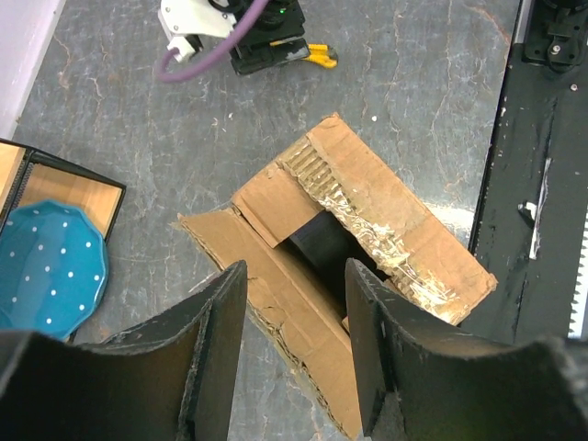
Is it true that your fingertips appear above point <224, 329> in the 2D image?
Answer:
Yes.
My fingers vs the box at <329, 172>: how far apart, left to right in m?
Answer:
The arm's lateral step to align the jaws with the box at <329, 172> is 0.023 m to the right.
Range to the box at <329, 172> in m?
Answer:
The camera sees the box at <329, 172> at a depth of 0.256 m.
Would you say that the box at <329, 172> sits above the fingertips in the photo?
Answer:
Yes.
